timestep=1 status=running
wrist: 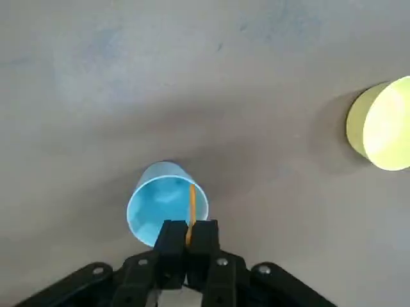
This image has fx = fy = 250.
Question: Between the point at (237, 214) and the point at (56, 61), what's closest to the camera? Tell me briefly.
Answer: The point at (56, 61).

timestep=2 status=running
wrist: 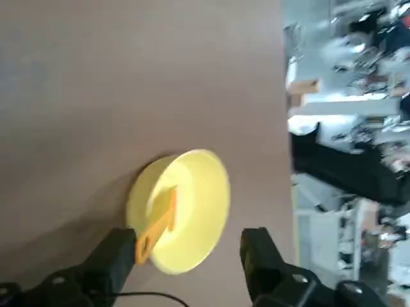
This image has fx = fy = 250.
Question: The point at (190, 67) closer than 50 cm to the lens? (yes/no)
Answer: yes

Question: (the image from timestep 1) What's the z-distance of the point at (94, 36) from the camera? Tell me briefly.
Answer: 25.3 cm.

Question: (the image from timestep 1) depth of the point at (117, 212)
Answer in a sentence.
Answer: The depth is 30.7 cm.

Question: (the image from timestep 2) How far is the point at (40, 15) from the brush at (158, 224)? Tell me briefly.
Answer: ~17.1 cm

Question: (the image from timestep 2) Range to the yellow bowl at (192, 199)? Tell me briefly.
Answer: 29.3 cm from the camera.

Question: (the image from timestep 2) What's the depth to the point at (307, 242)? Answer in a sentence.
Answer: I'd estimate 268.2 cm.

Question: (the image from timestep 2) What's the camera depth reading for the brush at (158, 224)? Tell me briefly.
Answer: 19.8 cm from the camera.

